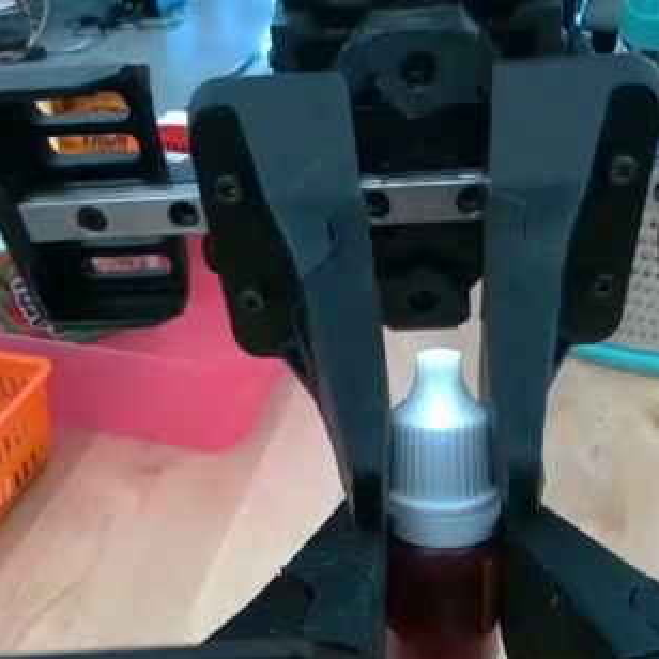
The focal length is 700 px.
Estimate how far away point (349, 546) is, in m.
0.083
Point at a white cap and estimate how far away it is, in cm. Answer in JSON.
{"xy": [446, 499], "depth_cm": 9.1}
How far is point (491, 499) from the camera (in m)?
0.092
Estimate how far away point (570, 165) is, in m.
0.116
